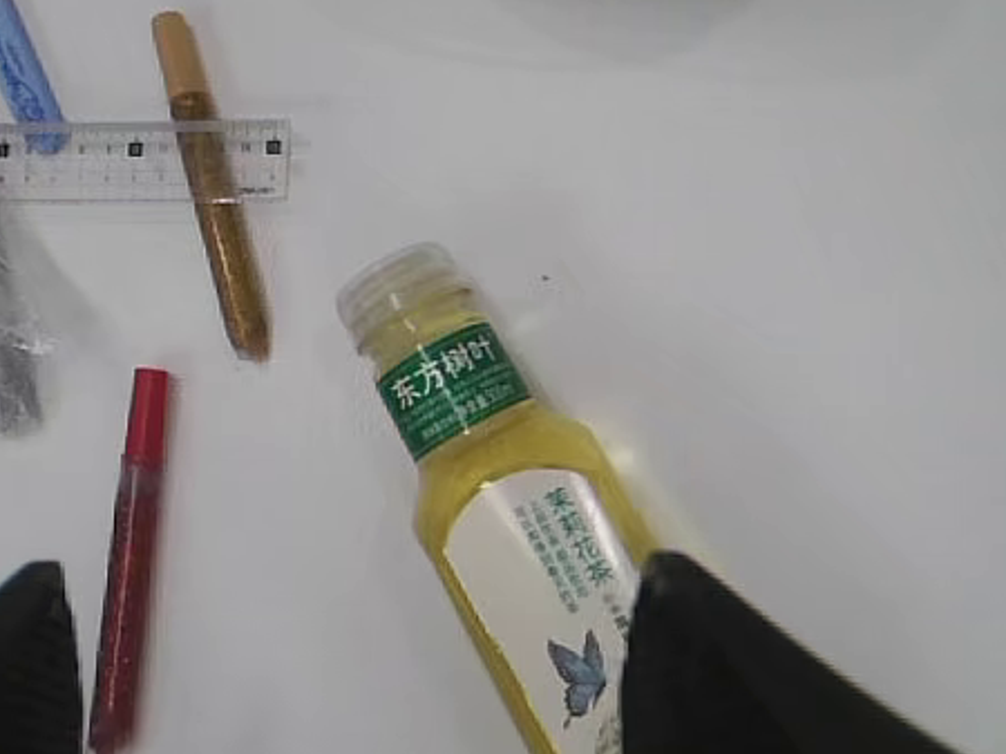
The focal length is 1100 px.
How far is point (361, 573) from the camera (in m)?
0.366
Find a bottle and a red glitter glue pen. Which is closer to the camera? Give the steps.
Bottle: pixel (533, 533), depth ≈ 29.8 cm
Red glitter glue pen: pixel (139, 488), depth ≈ 37.2 cm
Comparison: 29.8 < 37.2
Closer: bottle
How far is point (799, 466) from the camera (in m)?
0.345
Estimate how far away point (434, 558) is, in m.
0.309
